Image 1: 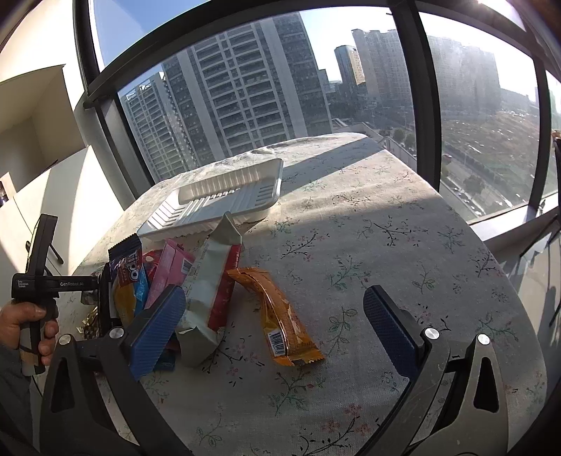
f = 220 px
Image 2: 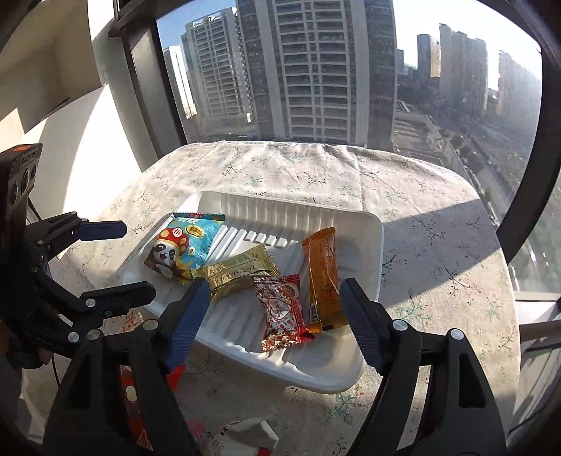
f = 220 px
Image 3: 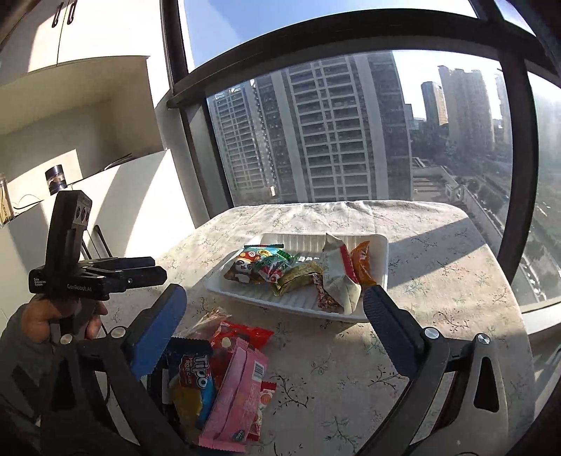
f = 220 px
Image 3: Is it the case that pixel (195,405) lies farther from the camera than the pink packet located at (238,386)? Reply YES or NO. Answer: NO
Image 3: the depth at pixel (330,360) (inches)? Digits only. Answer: 8
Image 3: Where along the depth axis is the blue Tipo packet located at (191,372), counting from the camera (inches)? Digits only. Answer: 5
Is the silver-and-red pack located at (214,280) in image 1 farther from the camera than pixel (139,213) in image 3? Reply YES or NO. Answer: NO
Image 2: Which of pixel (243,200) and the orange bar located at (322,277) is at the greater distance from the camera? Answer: pixel (243,200)
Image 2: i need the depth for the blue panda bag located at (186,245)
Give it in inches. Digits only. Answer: 9
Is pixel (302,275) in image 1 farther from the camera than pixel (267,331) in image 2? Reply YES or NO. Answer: YES
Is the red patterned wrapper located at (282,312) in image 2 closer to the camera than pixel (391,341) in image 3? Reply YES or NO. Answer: NO
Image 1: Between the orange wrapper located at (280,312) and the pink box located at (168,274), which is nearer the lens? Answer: orange wrapper
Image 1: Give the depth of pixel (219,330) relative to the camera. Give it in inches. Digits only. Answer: 6
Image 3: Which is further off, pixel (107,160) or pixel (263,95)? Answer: pixel (107,160)
